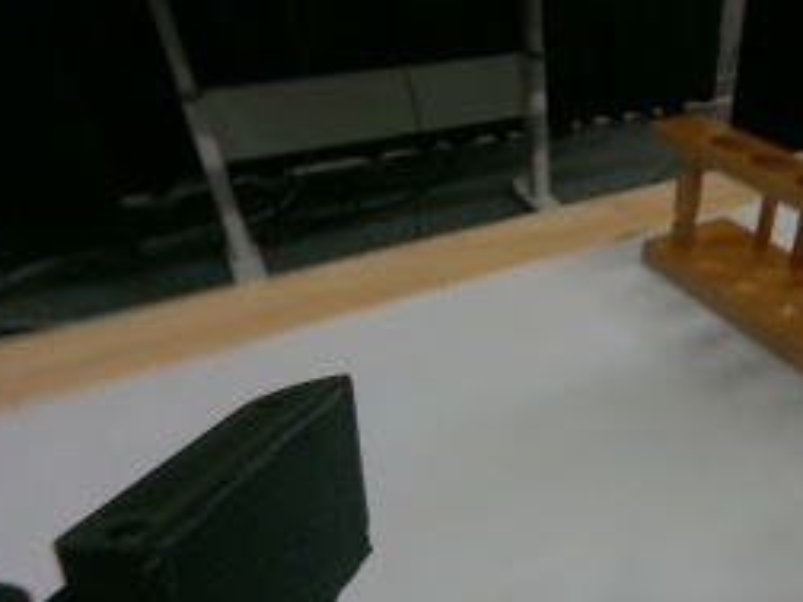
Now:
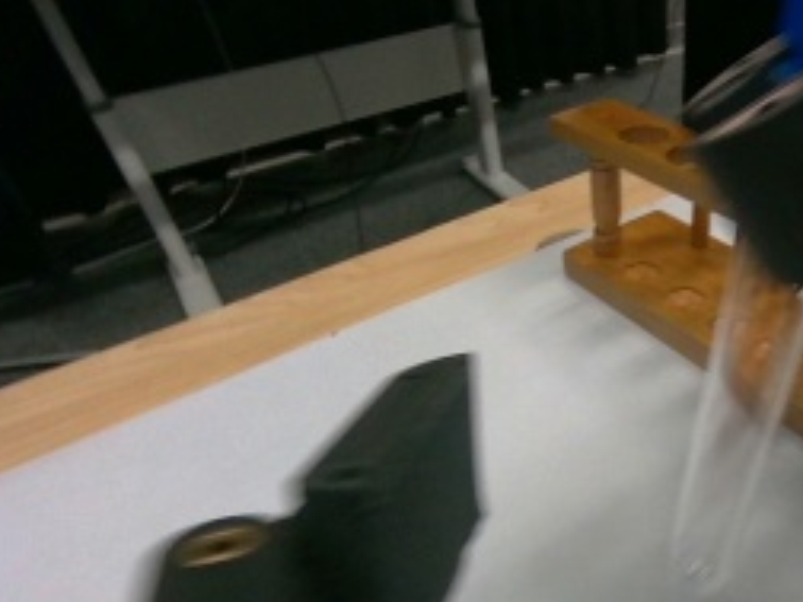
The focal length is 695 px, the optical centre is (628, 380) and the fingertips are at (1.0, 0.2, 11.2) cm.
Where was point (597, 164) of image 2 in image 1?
[687, 167]
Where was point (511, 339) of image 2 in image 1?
[592, 307]
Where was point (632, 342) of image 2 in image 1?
[699, 318]
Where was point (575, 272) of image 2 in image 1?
[652, 258]
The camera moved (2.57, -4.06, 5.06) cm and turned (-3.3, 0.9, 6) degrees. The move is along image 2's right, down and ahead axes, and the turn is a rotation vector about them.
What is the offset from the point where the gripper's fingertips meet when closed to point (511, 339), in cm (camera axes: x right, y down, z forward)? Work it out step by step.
Match in image 1: (592, 307)
Lens distortion: small
With the camera's turn undone = (592, 307) rotated by (3.3, -0.9, -6) degrees = (571, 271)
Disparity in y = 271 − 339 = -68 px
Pixels from centre = 271 − 380 = -109 px
Depth = (focal length × move down − pixels from centre × move ahead) ÷ disparity = (695 × (-4.06) − (-109) × 5.06) ÷ (-68) = (-2821.7 − (-551.54)) ÷ (-68) = -2270.16 ÷ (-68) = 33.4 cm
Right of the camera = (x − centre x) × depth ÷ focal length = (511 − 628) × 33.4 ÷ 695 = -5.6 cm
Down from the camera = (y − centre y) × depth ÷ focal length = (339 − 380) × 33.4 ÷ 695 = -2.0 cm
From the fingertips = (right, down, depth) − fingertips = (-5.6, -2.0, 33.4) − (1.0, 0.2, 11.2) = (-6.6, -2.2, 22.2) cm
Would closing now pinch that exact spot? no
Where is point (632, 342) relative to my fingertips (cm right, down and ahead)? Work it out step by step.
Match in image 1: (699, 318)
Lens distortion: small
With the camera's turn undone = (699, 318) rotated by (3.3, -0.9, -6) degrees = (679, 271)
Disparity in y = 271 − 342 = -71 px
Pixels from centre = 271 − 380 = -109 px
Depth = (focal length × move down − pixels from centre × move ahead) ÷ disparity = (695 × (-4.06) − (-109) × 5.06) ÷ (-71) = (-2821.7 − (-551.54)) ÷ (-71) = -2270.16 ÷ (-71) = 32.0 cm
Right of the camera = (x − centre x) × depth ÷ focal length = (632 − 628) × 32.0 ÷ 695 = 0.2 cm
Down from the camera = (y − centre y) × depth ÷ focal length = (342 − 380) × 32.0 ÷ 695 = -1.7 cm
From the fingertips = (right, down, depth) − fingertips = (0.2, -1.7, 32.0) − (1.0, 0.2, 11.2) = (-0.8, -1.9, 20.8) cm
Would closing now pinch that exact spot? no
